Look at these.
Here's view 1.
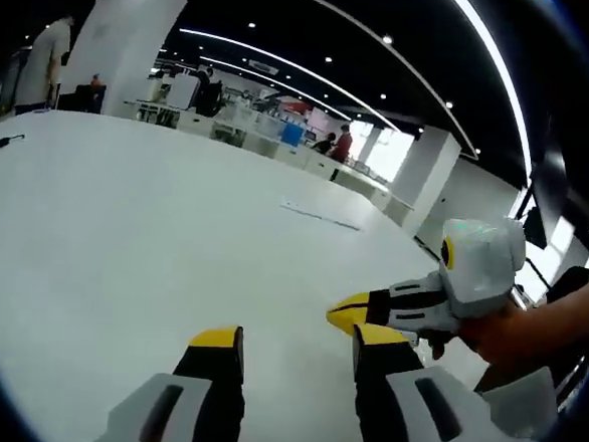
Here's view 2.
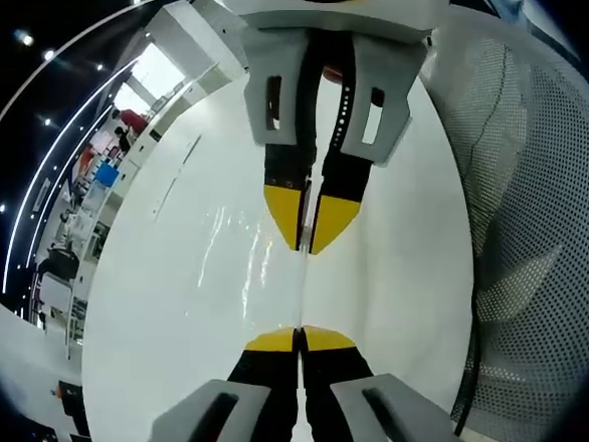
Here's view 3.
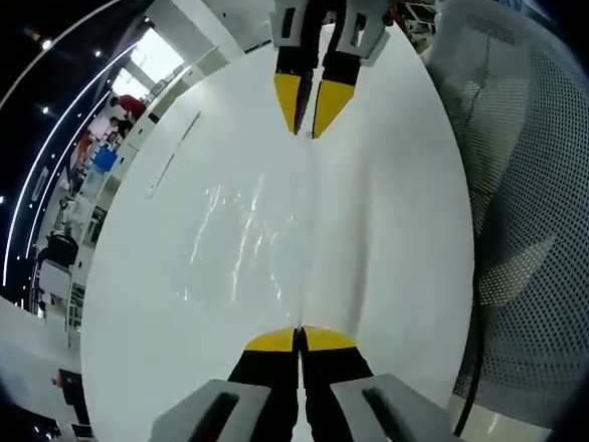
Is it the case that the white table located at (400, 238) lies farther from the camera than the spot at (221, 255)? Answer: no
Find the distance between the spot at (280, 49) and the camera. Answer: approx. 11.7 cm
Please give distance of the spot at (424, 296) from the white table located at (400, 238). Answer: approx. 5.3 cm
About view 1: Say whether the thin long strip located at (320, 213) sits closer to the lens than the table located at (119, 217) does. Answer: no
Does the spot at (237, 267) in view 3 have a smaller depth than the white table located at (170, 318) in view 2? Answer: yes
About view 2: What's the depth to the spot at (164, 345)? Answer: approx. 24.1 cm
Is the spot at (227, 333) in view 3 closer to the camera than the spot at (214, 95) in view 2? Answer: yes
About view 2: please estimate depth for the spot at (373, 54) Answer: approx. 6.6 cm
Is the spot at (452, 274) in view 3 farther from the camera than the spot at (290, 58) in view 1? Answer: no
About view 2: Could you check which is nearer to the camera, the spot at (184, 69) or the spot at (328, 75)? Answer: the spot at (328, 75)
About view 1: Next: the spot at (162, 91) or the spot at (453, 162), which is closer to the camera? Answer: the spot at (162, 91)
